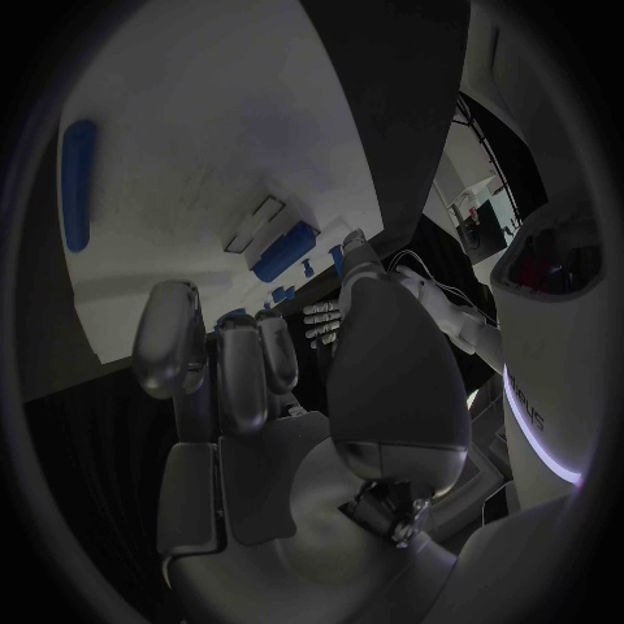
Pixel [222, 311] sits 28.6 centimeters from the camera.
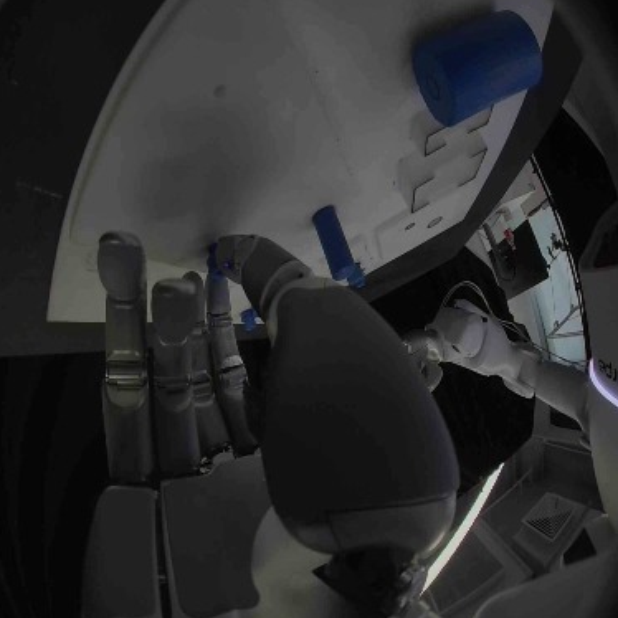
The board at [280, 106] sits 7.0 centimeters from the camera.
